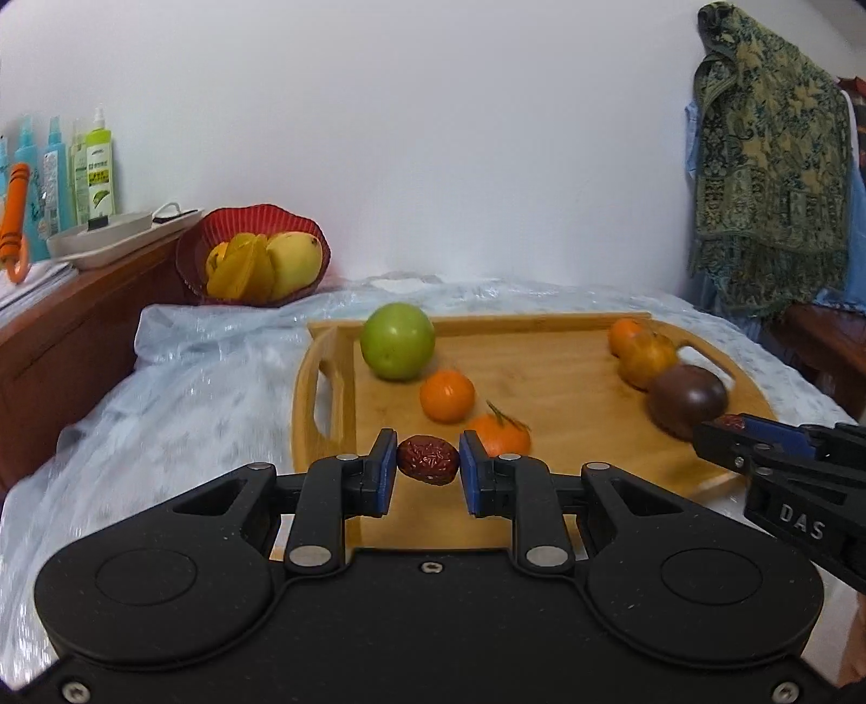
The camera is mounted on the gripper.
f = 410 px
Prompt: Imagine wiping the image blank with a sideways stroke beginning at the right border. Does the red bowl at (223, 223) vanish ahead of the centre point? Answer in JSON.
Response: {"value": "no"}

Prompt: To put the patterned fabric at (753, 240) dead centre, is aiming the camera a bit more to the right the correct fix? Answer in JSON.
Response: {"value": "yes"}

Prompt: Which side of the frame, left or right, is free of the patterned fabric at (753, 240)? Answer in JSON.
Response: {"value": "left"}

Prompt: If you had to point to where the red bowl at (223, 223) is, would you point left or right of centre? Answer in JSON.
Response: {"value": "left"}

